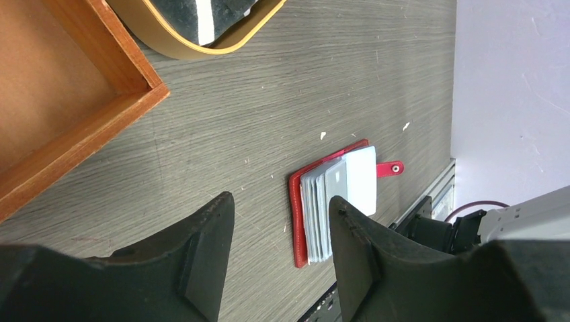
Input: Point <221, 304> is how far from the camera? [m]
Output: Point <221, 304> sits about 0.237m away.
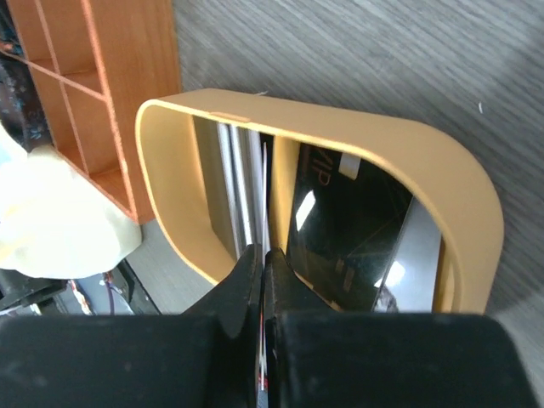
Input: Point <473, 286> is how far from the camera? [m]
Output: Point <473, 286> sits about 0.101m away.
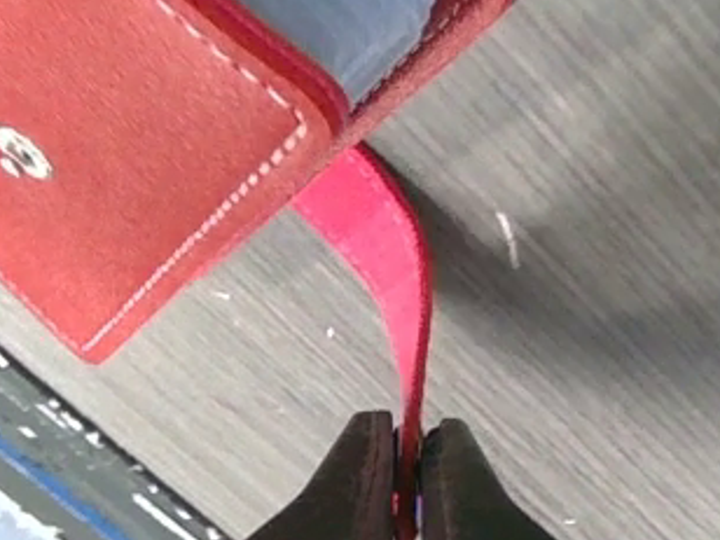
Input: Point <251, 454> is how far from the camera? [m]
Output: Point <251, 454> sits about 0.240m away.
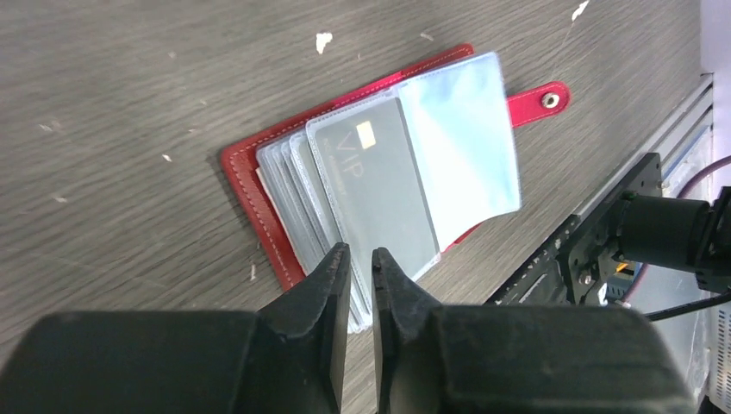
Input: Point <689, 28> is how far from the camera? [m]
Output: Point <689, 28> sits about 0.424m away.
